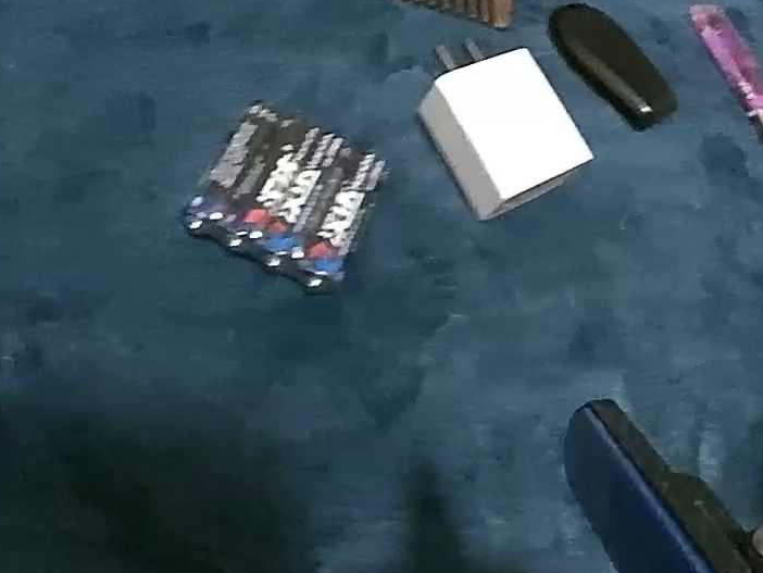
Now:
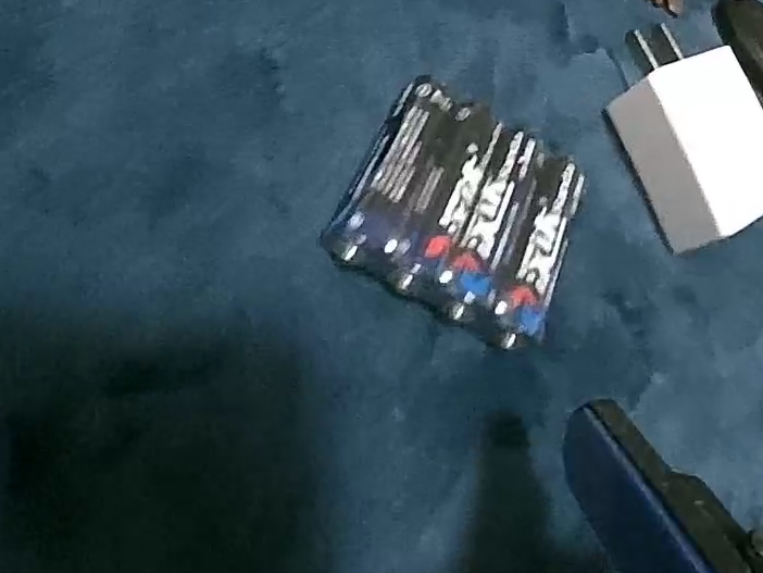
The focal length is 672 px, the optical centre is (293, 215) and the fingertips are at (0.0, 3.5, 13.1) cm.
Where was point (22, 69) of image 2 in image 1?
out of view
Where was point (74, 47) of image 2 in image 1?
[7, 99]
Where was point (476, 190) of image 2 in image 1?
[290, 177]
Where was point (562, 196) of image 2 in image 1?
[360, 177]
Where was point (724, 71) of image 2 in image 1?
[519, 70]
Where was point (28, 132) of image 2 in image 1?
out of view
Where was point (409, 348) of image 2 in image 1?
[237, 288]
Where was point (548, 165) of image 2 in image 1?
[354, 156]
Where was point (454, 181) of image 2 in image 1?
[270, 171]
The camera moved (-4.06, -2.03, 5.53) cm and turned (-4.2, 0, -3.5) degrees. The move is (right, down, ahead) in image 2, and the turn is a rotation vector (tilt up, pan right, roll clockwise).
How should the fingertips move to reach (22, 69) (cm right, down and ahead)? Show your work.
Same point in image 1: out of view, so can't triangulate
Depth ≈ 14.2 cm
Right of the camera ≈ -6.2 cm
Down from the camera ≈ -3.3 cm
Offset = (right, down, depth) − fingertips = (-6.2, -3.3, 14.2) − (0.0, 3.5, 13.1) = (-6.2, -6.8, 1.1) cm
Between the fingers? no
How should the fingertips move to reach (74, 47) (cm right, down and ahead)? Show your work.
Same point in image 1: (7, 99)
Lens distortion: too large to triangulate
Depth ≈ 14.6 cm
Right of the camera ≈ -5.1 cm
Down from the camera ≈ -3.9 cm
Offset = (right, down, depth) − fingertips = (-5.1, -3.9, 14.6) − (0.0, 3.5, 13.1) = (-5.1, -7.4, 1.5) cm
Between the fingers? no
